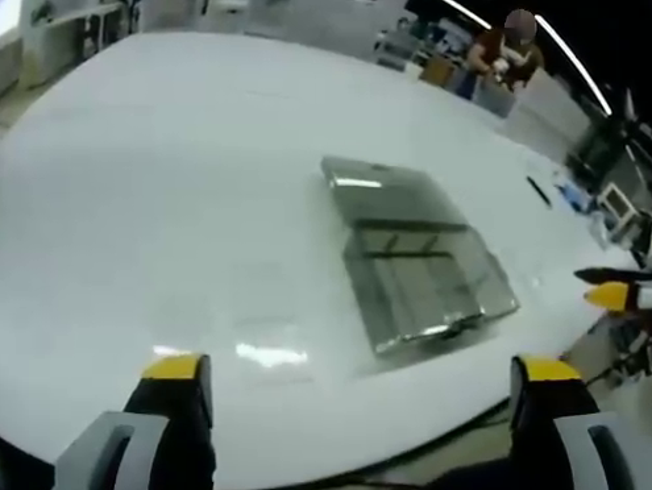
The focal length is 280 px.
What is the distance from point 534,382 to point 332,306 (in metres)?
0.182

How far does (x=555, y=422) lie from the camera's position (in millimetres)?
48

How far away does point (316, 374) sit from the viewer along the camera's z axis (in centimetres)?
19.7

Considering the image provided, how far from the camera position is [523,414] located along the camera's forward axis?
6.3 centimetres

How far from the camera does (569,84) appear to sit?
2635 mm

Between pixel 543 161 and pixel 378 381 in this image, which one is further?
pixel 543 161

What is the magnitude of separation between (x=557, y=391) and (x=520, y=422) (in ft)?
0.055

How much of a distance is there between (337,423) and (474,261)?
23.7cm

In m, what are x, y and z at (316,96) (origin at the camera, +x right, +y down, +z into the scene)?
(-0.026, -0.315, 0.539)

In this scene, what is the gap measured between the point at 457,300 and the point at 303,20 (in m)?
1.281

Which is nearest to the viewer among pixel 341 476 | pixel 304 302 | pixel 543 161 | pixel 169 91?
pixel 341 476

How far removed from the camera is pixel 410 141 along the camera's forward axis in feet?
1.709

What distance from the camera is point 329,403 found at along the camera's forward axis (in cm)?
18.4

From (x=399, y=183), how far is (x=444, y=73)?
157.14 inches

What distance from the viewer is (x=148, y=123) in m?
0.334

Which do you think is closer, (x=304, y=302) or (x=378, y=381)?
(x=378, y=381)

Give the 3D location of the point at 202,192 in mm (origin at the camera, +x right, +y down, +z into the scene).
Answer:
(-135, -55, 279)

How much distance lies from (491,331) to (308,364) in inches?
8.25

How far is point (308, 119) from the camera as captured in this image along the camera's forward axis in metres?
0.455

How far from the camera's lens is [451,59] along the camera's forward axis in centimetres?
308.4

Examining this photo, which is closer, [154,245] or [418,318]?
[154,245]

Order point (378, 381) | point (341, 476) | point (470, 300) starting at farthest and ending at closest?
point (470, 300)
point (378, 381)
point (341, 476)

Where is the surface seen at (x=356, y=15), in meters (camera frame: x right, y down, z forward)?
(0.106, -1.080, 0.985)
